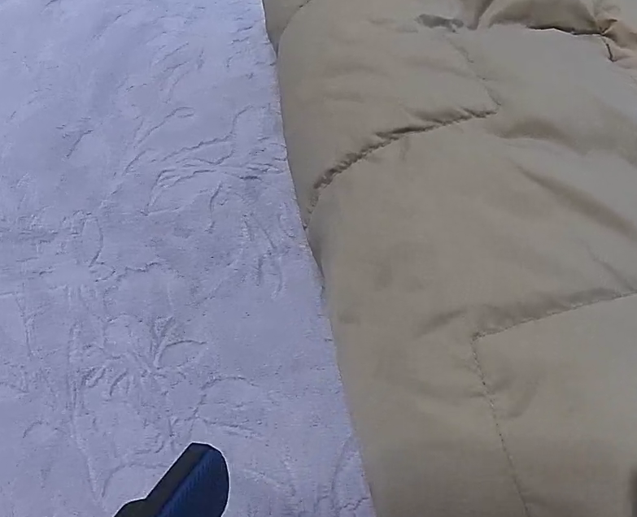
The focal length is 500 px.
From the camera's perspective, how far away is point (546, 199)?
5.50 inches

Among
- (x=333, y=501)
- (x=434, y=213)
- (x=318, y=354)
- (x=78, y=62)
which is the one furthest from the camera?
(x=78, y=62)

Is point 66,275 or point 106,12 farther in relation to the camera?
point 106,12

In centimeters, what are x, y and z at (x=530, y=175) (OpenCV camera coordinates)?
(6.5, -2.7, 14.4)

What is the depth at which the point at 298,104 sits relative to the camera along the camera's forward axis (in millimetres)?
207

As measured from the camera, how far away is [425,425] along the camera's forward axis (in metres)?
0.123

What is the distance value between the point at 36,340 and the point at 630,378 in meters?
0.257

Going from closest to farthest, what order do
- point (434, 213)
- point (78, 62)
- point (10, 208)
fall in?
point (434, 213) < point (10, 208) < point (78, 62)

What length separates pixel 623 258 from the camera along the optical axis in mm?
128

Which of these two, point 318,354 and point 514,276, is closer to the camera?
point 514,276

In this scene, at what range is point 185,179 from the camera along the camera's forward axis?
260 mm

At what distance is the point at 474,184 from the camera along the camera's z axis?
149 millimetres

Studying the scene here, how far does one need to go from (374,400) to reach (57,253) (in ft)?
0.649

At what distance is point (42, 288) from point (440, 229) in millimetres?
208

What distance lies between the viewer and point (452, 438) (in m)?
0.119

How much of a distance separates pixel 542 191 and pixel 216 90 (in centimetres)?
20.7

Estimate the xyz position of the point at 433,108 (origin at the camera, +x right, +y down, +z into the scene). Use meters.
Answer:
(0.038, -0.053, 0.168)

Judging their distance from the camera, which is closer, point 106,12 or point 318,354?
point 318,354

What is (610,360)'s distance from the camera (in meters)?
0.115

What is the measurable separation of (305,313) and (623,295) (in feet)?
0.470

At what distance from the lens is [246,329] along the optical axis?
0.230 m

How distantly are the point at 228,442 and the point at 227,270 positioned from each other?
0.081 metres

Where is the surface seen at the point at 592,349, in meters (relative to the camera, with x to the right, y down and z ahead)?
(0.072, 0.024, 0.117)
